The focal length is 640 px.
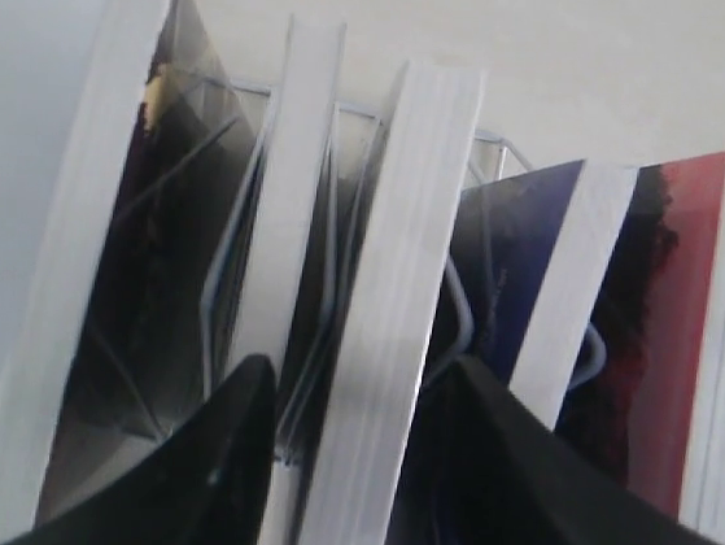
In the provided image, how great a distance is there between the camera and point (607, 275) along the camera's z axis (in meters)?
0.183

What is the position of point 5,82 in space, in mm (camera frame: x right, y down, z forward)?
(-175, -94, 314)

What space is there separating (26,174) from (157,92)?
0.223m

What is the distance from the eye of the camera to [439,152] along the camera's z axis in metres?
0.132

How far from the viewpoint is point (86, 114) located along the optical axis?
0.122 meters

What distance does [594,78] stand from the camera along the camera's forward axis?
14.14 inches

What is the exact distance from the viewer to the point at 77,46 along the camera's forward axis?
0.318 meters

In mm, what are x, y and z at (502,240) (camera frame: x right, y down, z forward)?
(38, -9, 173)

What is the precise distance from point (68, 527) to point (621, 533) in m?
0.056

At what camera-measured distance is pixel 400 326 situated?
131 millimetres

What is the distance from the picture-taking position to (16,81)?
0.314 m

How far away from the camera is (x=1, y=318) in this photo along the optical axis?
31.7 centimetres

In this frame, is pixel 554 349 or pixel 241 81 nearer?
pixel 554 349

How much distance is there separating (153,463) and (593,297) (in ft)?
0.310

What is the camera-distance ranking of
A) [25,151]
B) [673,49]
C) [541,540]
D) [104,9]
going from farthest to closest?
1. [673,49]
2. [25,151]
3. [104,9]
4. [541,540]

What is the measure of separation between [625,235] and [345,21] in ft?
0.720

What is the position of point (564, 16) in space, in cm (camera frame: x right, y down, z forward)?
(11.5, -14.5, 35.5)

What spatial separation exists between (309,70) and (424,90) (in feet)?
0.080

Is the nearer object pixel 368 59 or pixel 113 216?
pixel 113 216

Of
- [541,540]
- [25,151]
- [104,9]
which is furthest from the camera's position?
[25,151]

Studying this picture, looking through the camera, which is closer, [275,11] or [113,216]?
[113,216]

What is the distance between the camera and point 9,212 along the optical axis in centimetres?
31.6

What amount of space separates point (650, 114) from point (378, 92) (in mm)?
159
